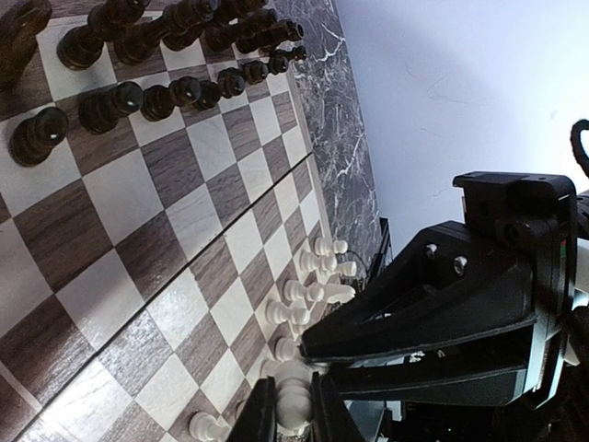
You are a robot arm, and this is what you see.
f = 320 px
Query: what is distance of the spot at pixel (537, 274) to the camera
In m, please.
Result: 0.077m
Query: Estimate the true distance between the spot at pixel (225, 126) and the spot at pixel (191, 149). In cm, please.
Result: 3.1cm
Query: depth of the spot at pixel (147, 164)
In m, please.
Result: 0.125m
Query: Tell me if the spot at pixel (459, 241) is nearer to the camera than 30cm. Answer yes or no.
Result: yes
